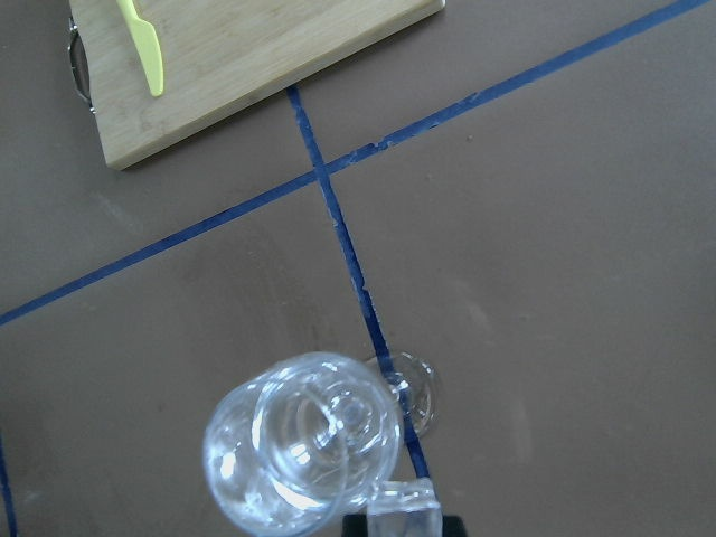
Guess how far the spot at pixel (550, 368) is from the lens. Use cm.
35.9

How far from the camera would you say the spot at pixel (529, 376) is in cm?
36.2

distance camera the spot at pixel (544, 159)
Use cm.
37.5

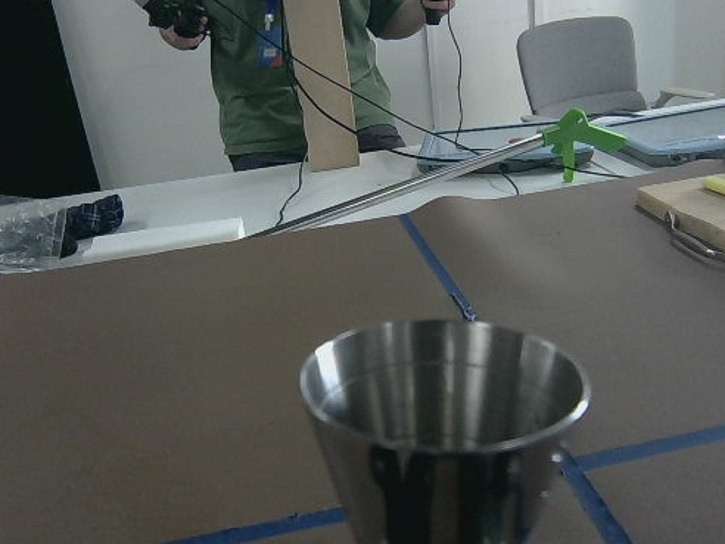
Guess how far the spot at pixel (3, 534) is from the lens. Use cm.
34.2

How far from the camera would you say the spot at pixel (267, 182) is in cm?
124.8

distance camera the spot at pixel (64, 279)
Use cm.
64.2

